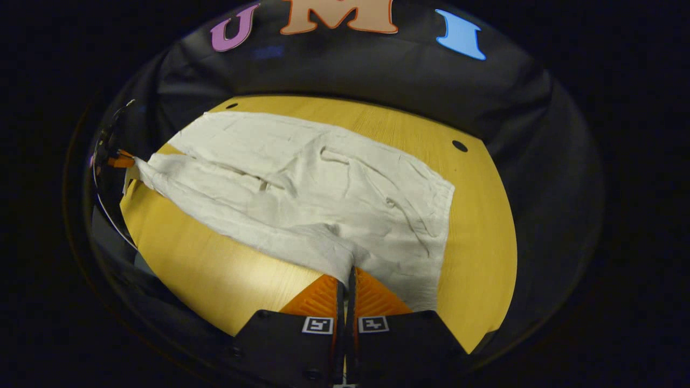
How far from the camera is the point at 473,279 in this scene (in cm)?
18.5

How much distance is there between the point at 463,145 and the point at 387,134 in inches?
10.40

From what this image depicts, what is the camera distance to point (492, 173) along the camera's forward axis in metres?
0.35

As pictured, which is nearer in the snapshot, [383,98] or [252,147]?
[252,147]

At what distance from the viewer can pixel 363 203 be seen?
251 millimetres

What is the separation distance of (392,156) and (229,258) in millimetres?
340

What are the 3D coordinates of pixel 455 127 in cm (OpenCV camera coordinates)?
(38.7, -28.6, 47.2)

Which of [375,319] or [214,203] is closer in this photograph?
[375,319]

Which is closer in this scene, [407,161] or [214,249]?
[214,249]

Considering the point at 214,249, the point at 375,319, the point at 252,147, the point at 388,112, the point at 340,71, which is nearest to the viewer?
the point at 375,319

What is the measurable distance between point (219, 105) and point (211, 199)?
0.61 meters

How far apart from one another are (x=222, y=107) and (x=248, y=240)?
0.66 m

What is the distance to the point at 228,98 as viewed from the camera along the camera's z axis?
0.52m

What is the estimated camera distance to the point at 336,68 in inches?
14.53

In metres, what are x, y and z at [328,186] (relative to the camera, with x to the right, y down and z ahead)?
(-0.028, -0.022, 0.268)

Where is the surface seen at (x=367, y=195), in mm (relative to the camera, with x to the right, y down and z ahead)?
(34, -6, 262)

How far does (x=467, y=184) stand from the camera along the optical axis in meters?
0.31

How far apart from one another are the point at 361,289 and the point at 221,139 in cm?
46.2

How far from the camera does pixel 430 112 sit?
0.45 m

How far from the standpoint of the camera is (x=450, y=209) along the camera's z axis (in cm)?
26.4

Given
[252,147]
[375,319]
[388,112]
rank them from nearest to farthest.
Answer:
[375,319] < [252,147] < [388,112]

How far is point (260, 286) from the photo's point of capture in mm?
165

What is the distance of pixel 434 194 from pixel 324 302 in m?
0.26
